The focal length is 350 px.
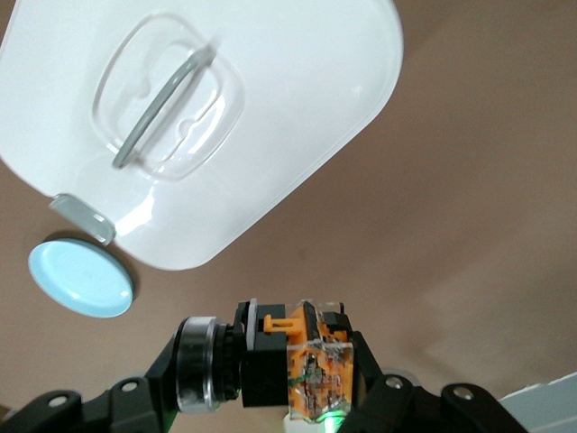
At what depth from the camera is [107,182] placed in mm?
322

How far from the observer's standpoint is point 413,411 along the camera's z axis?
103 millimetres

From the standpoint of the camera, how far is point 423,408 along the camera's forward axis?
0.343 ft

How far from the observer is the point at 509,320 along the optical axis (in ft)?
1.833

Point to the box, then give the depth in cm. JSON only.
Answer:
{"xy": [225, 108], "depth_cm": 27.4}

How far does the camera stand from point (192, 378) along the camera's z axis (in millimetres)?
120

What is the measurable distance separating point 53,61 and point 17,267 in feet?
1.825

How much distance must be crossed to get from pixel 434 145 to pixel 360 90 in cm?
19.9

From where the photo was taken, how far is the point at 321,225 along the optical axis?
0.503m

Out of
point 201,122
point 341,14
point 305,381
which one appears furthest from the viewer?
point 201,122

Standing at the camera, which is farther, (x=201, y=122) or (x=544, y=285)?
(x=544, y=285)

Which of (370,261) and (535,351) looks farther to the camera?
(535,351)

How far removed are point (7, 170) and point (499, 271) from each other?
2.468 feet

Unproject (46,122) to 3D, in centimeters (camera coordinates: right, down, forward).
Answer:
(-20.7, -8.1, 29.4)

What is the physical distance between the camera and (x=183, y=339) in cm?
12.7

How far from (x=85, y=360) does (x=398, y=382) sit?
924 mm

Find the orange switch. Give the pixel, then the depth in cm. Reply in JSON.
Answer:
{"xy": [290, 364], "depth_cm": 12.0}

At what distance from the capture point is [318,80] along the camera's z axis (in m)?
0.257

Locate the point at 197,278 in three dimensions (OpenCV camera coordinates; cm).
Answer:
(-16.0, 10.4, 60.2)
